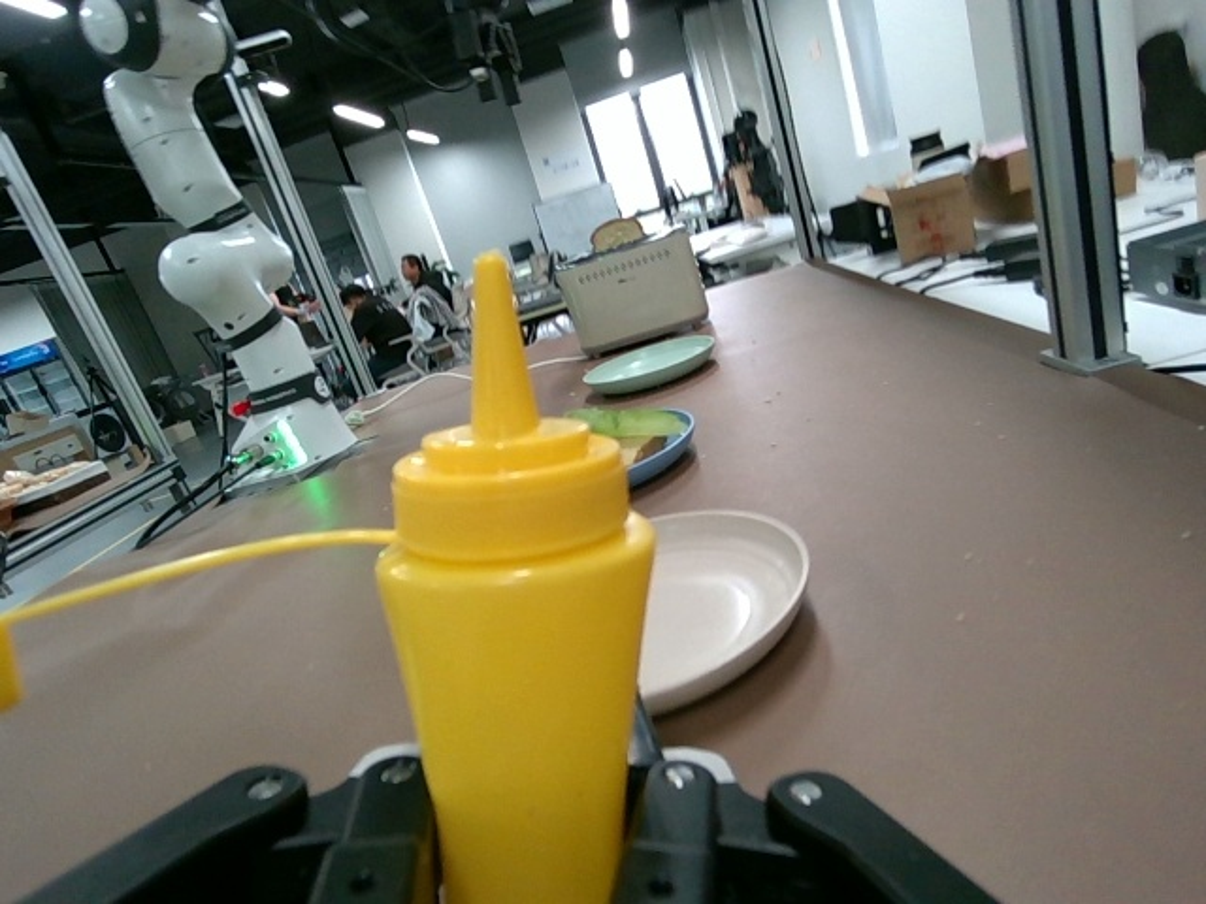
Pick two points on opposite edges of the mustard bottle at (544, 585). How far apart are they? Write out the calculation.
True span: about 3.9 cm
Edges: (377, 568), (645, 596)
Span in the image = sqrt((645 - 377)^2 + (596 - 568)^2) = 269 px
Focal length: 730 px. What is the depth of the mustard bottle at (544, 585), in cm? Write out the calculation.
Depth = focal length * true span / span in the image = 730 * 3.9 / 269 = 10.6 cm
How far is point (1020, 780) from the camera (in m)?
0.26
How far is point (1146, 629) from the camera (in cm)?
30.9
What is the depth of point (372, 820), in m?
0.10
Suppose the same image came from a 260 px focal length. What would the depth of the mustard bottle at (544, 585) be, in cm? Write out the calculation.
Depth = focal length * true span / span in the image = 260 * 3.9 / 269 = 3.8 cm
